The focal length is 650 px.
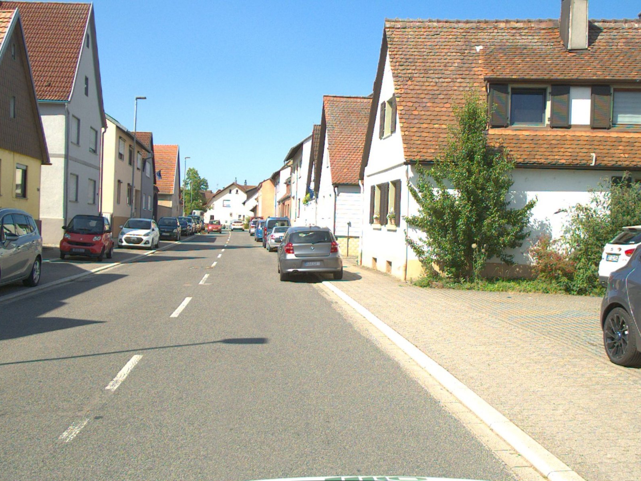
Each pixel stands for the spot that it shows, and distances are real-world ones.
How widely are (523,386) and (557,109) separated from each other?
1345 cm

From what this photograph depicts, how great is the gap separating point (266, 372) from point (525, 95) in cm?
1423

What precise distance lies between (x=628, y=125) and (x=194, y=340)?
14203 millimetres

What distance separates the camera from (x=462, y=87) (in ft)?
61.6

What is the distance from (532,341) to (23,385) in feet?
19.1

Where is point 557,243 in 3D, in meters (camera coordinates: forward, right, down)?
(16.90, 6.25, 0.08)

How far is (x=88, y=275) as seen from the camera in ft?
60.7

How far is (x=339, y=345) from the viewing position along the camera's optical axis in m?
8.02

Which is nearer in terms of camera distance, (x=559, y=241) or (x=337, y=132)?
(x=559, y=241)

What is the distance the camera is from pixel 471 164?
16.1 metres

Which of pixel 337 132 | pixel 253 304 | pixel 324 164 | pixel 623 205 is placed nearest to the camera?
pixel 253 304

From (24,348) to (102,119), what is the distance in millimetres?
33376

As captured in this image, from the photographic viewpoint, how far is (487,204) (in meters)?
16.9

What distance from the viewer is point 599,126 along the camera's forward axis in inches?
689

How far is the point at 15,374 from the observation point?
6.44m

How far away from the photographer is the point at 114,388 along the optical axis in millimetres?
5960

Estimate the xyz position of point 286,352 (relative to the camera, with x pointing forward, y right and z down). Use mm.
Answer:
(7618, -395, 1248)

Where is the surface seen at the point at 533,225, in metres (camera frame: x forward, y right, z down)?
(17.19, 5.73, -0.39)

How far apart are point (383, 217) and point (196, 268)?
627 cm

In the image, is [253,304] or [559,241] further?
[559,241]

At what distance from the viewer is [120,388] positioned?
6.02 metres

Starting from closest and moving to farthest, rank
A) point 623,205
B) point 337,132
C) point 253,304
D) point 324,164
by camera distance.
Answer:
point 253,304
point 623,205
point 337,132
point 324,164

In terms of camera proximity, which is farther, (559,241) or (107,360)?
(559,241)
